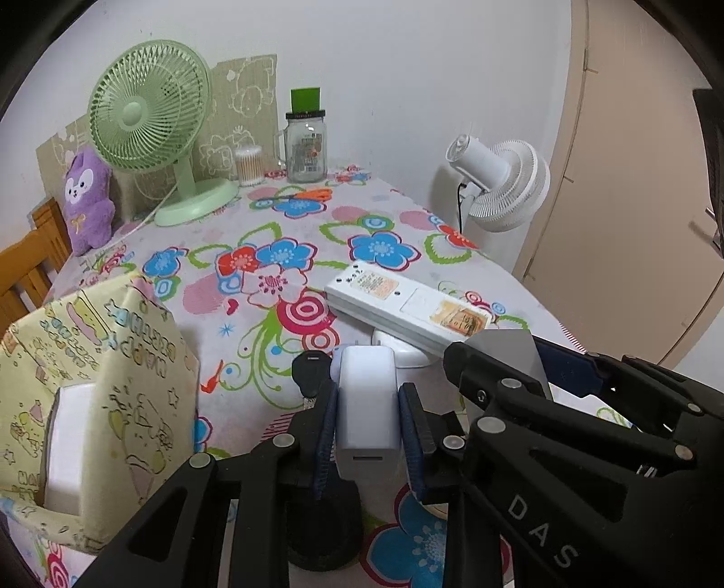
Prompt: camera to the point at pixel (x=368, y=407) distance pls
Give it in inches. Reply in plain English.
Response: Depth: 4.5 in.

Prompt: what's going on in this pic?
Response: A black gripper is holding a small white object over a table with a floral cloth, with two fans and assorted household items around it.

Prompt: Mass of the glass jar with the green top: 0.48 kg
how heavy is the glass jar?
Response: 0.48 kg

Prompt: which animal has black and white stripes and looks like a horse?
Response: That's a zebra.

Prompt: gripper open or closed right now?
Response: It's closed on a white object.

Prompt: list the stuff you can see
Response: A green fan, a white fan, a purple plush toy, a glass jar, orange-handled scissors, a cartoon-print box, a key, a white power strip-like bar and a black gripper holding a white block.

Prompt: Pixel (x=259, y=93) is how far from the camera (inches)? Reply in plain English.
Response: 16.0 in or so.

Prompt: Find the distance between the jar at pixel (x=307, y=147) and the camera. Give it in inches. Reply in plain English.
Response: Roughly 16.6 in.

